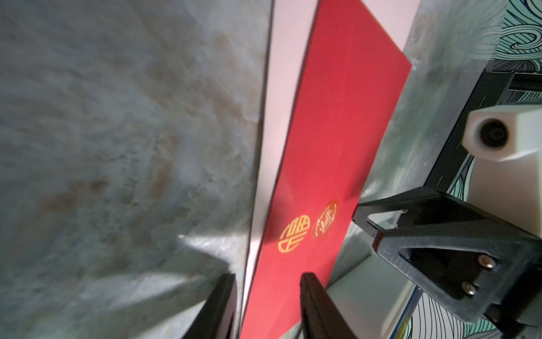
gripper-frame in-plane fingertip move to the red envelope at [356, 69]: right by 5 cm, up by 9 cm
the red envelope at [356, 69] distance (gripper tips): 11 cm
